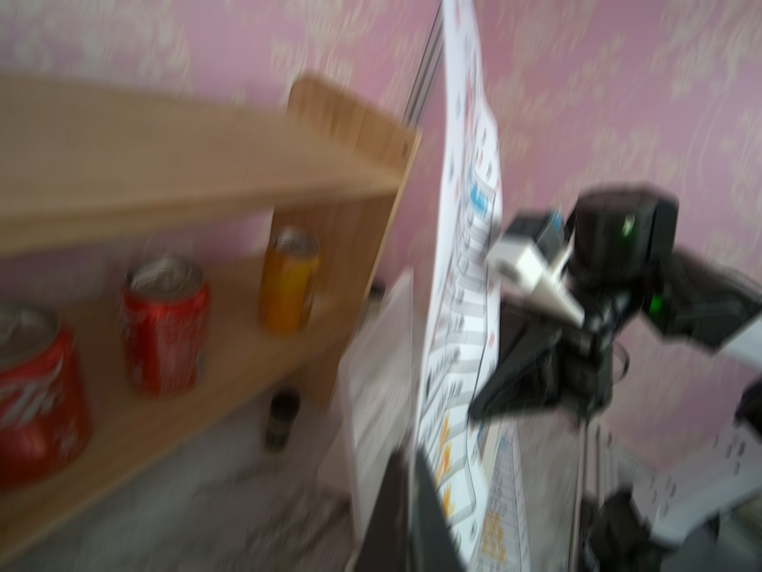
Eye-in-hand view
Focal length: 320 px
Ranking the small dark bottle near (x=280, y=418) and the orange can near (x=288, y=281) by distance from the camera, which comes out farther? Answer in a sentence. I think the small dark bottle.
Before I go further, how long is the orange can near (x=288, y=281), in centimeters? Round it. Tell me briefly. close to 12 centimetres
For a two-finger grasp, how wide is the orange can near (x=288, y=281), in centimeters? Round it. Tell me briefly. Around 6 centimetres, I'd say.
